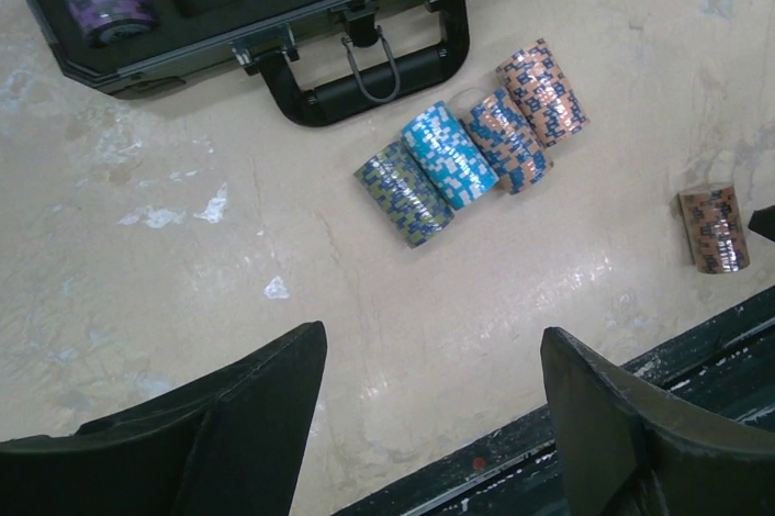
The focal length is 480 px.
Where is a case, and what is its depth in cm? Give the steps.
Pixel: (225, 26)
Opposite edges: (56, 57), (464, 57)
Apparent size = 464 - 56 = 408 px
True size ≈ 23.9 cm
Distance from the camera = focal length * true size / apparent size = 480 * 23.9 / 408 = 28.1 cm
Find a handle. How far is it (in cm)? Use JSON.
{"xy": [318, 107], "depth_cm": 31.3}
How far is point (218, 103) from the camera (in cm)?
32.2
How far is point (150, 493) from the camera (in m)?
0.063
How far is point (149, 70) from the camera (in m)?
0.270
